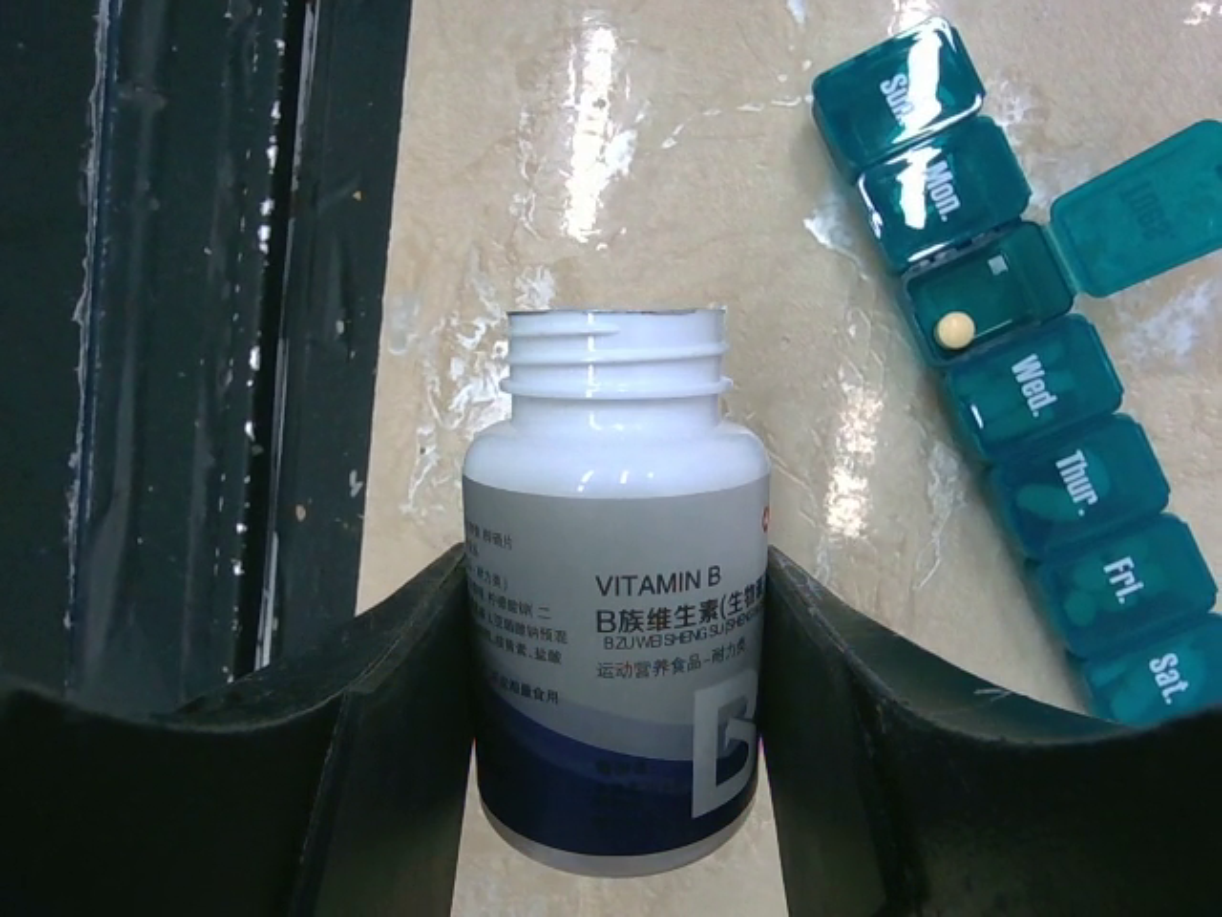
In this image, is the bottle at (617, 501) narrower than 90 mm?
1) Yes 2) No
1

